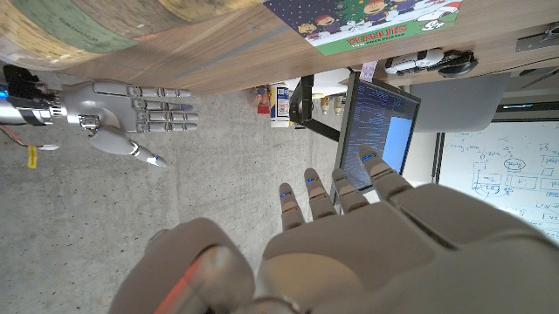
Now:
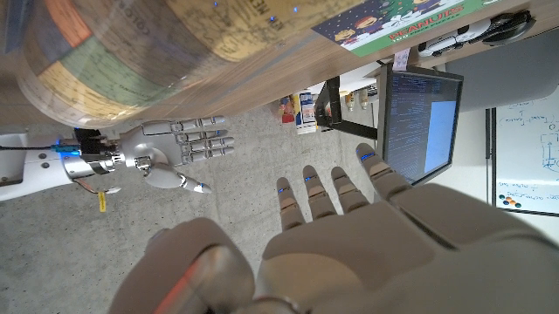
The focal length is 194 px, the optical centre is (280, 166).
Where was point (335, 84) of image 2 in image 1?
[309, 82]
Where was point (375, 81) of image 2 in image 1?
[346, 88]
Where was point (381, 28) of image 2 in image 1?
[339, 30]
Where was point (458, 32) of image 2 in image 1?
[418, 57]
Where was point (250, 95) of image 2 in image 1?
[224, 76]
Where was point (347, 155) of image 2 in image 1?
[316, 156]
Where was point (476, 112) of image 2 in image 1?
[429, 134]
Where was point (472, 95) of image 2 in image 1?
[427, 118]
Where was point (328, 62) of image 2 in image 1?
[302, 58]
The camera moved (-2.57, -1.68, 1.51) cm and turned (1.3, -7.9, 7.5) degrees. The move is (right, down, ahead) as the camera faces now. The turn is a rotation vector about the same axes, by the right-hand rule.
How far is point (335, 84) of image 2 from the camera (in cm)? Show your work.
Same point in image 1: (309, 82)
Lens distortion: small, but non-square pixels can throw off triangulation
Depth by eye: about 63.7 cm
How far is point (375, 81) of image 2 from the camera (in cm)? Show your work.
Same point in image 1: (346, 88)
Lens distortion: small, but non-square pixels can throw off triangulation
Depth by eye: about 105.5 cm
